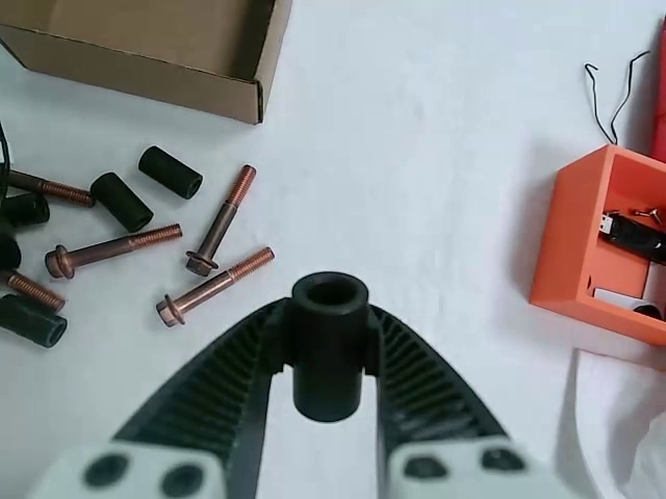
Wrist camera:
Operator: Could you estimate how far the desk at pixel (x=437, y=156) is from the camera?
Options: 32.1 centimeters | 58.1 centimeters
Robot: 32.1 centimeters
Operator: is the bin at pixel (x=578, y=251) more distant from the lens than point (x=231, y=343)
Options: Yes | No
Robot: Yes
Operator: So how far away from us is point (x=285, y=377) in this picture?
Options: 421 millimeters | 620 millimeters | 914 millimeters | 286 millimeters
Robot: 286 millimeters
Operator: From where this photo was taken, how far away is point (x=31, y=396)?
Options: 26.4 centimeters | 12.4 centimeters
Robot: 26.4 centimeters
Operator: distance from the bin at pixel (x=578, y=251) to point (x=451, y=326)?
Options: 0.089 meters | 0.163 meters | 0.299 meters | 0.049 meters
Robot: 0.089 meters
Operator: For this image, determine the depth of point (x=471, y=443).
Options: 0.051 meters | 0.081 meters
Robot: 0.081 meters
